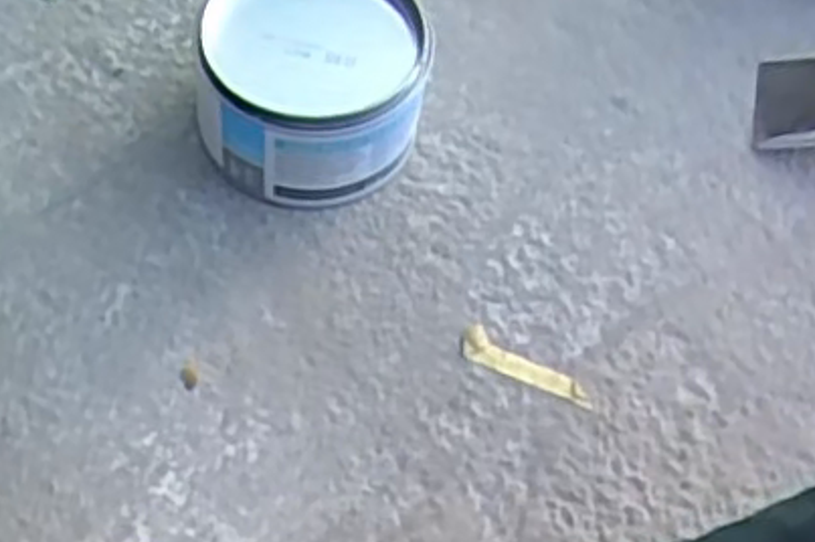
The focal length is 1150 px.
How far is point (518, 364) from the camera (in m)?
0.71
